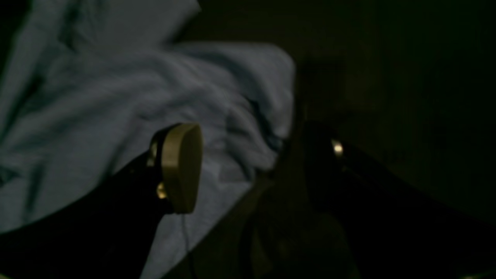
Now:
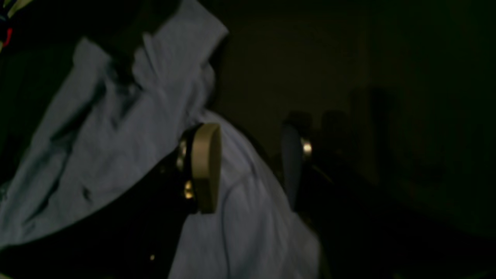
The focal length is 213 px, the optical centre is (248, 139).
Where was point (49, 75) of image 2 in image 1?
out of view
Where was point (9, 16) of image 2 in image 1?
out of view
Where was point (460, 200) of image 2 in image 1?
[478, 161]
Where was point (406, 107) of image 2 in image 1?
[417, 62]
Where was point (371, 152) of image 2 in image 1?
[382, 117]
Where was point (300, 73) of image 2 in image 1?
[292, 26]
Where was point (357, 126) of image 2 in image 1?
[365, 88]
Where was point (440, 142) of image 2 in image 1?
[455, 99]
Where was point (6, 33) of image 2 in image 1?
out of view
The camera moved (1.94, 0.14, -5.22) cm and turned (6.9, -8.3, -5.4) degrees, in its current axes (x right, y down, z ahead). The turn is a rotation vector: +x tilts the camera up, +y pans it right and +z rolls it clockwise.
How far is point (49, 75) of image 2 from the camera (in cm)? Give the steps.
Same point in image 1: out of view, so can't triangulate
Depth ≈ 42.7 cm
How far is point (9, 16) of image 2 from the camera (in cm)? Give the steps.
Same point in image 1: out of view, so can't triangulate
Depth ≈ 53.4 cm
